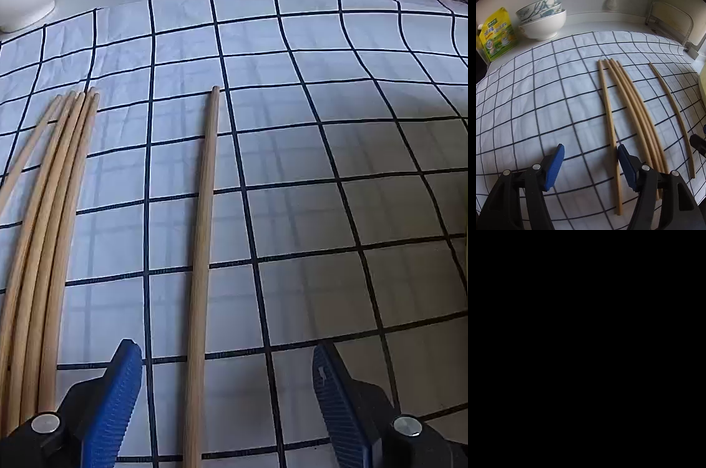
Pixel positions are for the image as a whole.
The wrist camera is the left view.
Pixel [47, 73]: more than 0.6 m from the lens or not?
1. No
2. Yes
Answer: 1.
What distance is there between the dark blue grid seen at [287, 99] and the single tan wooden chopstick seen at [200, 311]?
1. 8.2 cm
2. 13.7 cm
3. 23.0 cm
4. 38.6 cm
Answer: 2.
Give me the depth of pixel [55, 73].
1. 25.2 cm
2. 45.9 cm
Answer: 1.
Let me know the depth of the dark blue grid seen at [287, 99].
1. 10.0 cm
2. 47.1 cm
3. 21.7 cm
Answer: 3.
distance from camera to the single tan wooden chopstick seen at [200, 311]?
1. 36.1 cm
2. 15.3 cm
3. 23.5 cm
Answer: 2.
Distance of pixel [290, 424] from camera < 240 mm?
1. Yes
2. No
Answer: 1.
